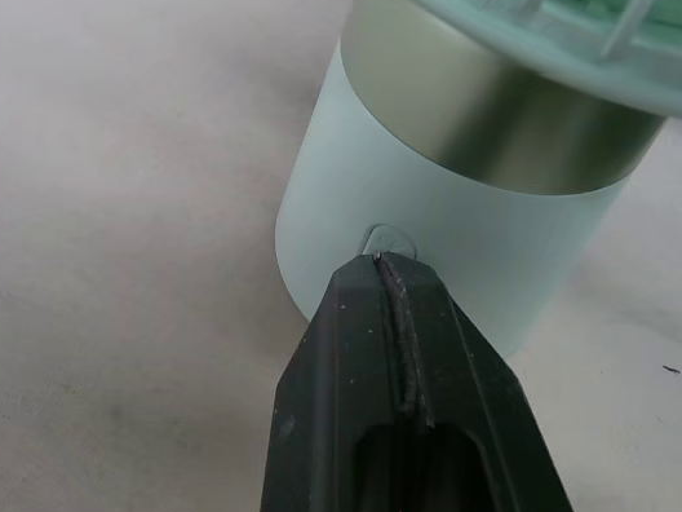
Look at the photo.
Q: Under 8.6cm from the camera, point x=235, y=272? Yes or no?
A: no
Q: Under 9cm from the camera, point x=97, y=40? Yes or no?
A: no
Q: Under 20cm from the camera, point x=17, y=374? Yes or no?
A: yes
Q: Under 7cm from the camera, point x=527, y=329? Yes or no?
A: no
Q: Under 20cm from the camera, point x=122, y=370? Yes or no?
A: yes
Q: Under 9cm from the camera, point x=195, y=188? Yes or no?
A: no
